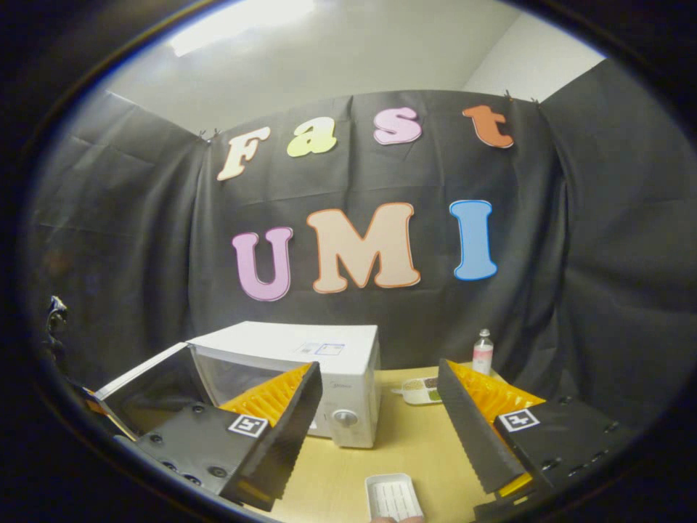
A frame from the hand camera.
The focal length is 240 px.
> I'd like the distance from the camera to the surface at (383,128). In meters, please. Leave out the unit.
0.780
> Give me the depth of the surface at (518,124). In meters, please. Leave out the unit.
0.617
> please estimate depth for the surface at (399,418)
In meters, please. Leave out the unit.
0.437
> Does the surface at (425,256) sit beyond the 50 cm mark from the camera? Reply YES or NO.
YES.
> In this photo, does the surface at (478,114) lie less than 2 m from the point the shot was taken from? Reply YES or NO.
YES.
